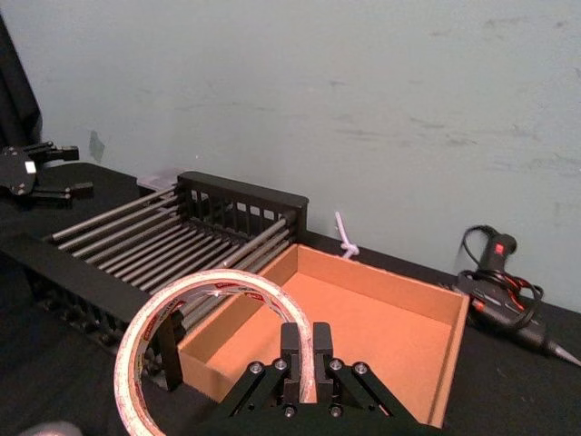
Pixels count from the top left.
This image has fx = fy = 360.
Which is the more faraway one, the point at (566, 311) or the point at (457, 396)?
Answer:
The point at (566, 311).
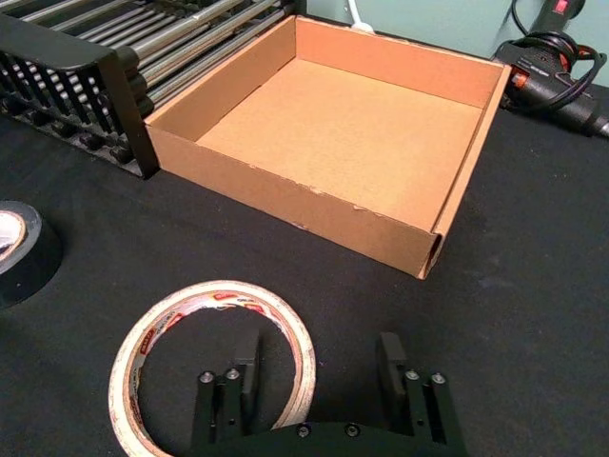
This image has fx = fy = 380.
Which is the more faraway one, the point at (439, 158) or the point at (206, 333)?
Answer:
The point at (439, 158).
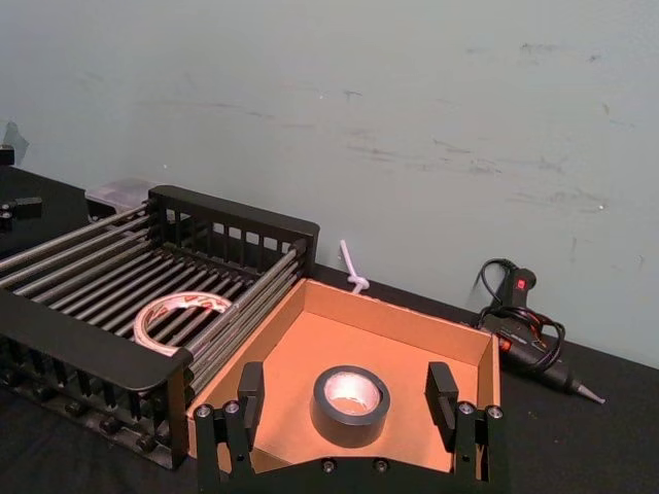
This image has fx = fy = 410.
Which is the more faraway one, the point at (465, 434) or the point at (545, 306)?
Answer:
The point at (545, 306).
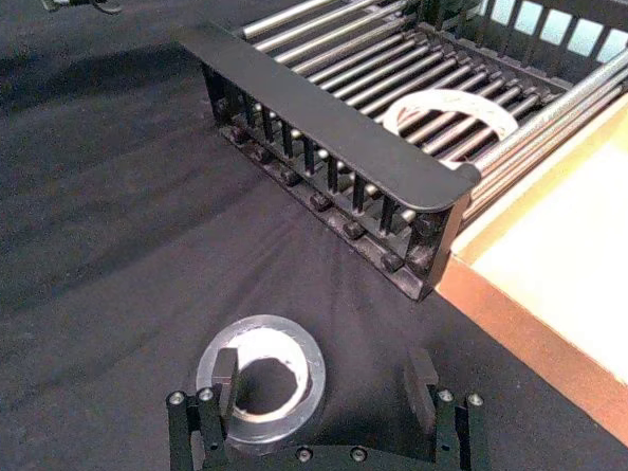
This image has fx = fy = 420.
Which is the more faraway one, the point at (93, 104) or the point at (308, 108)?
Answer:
The point at (93, 104).
